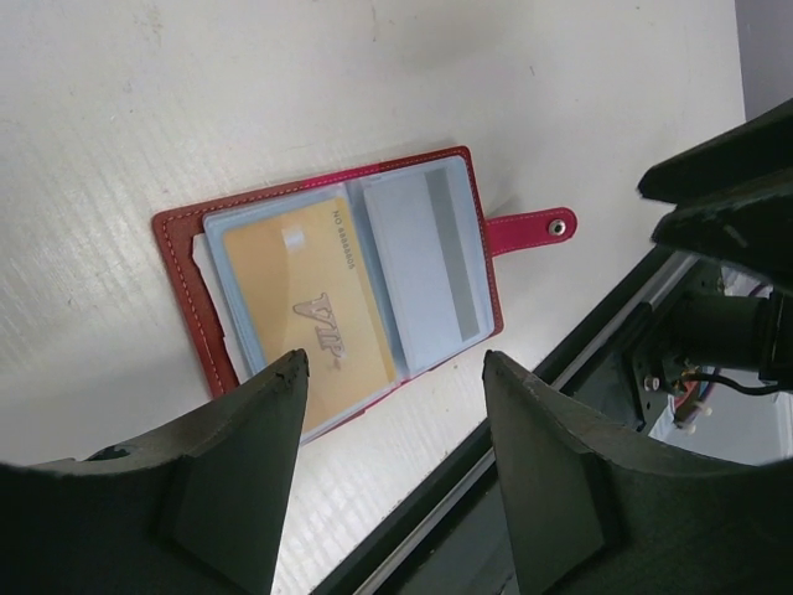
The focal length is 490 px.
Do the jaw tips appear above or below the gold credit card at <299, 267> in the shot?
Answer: In the shot, the jaw tips are below the gold credit card at <299, 267>.
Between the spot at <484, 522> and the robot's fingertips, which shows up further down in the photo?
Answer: The spot at <484, 522> is further down in the photo.
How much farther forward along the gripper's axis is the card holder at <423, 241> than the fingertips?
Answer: Looks like 8.5 cm.
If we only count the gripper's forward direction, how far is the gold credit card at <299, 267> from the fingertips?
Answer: Close to 5.0 cm.
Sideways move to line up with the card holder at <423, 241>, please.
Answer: From here, 1.3 cm to the right.
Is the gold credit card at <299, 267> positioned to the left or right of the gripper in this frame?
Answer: Left!
